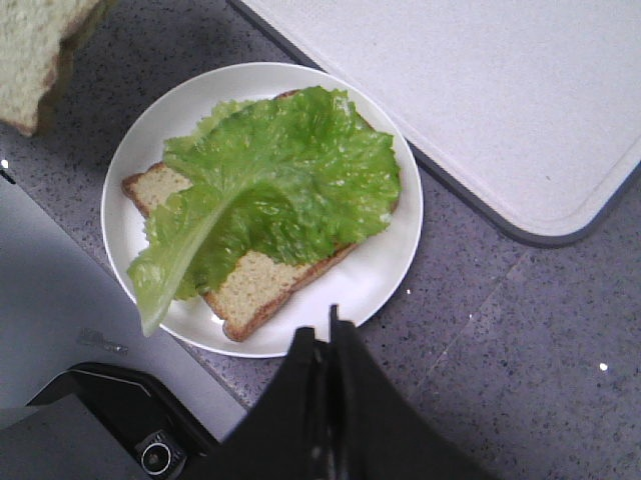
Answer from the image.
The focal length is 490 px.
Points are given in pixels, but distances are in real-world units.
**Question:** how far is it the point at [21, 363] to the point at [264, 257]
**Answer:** Looks like 41.0 inches.

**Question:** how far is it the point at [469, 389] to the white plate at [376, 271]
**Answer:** Looks like 3.2 inches.

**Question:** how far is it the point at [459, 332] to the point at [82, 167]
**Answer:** Looks like 9.8 inches.

